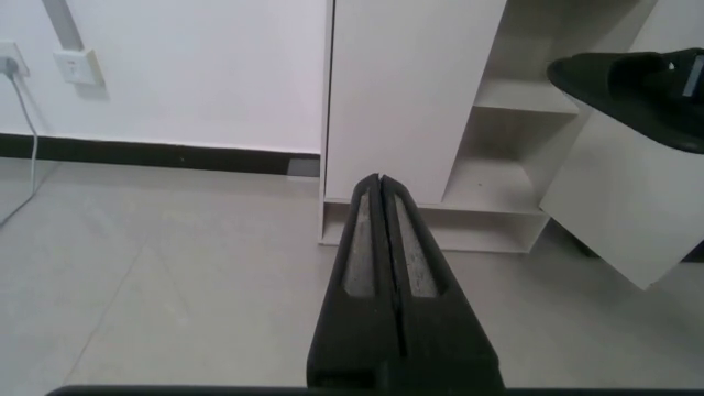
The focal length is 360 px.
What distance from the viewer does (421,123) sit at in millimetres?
688

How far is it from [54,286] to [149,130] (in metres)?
0.453

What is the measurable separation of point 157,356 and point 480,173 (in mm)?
826

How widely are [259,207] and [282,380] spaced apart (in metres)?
0.457

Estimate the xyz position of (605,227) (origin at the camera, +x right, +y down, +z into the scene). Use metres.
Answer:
(0.503, 0.046, 0.700)

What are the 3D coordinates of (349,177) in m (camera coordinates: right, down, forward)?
(-0.002, -0.055, 0.755)

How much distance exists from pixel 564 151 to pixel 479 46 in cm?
34.6

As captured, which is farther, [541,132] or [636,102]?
[541,132]

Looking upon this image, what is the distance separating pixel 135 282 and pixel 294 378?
0.408m

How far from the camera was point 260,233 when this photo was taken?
901 millimetres

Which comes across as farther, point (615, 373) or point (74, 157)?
point (74, 157)

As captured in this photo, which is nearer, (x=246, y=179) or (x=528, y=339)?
(x=528, y=339)

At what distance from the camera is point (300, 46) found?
0.866 m

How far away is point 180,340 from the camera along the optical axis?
0.687 meters

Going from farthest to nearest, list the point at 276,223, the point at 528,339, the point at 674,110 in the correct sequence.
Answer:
1. the point at 276,223
2. the point at 528,339
3. the point at 674,110

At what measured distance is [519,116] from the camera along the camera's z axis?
0.949 metres

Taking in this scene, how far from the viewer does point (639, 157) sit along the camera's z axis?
0.612m

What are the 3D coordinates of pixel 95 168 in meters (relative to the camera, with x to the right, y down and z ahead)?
(-0.722, -0.099, 1.007)

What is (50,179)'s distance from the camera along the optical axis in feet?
3.165

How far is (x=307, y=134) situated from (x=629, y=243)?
2.557ft

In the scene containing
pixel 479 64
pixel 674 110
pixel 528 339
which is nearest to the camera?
pixel 674 110

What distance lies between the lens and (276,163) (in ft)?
3.443

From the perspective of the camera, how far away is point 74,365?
2.085ft
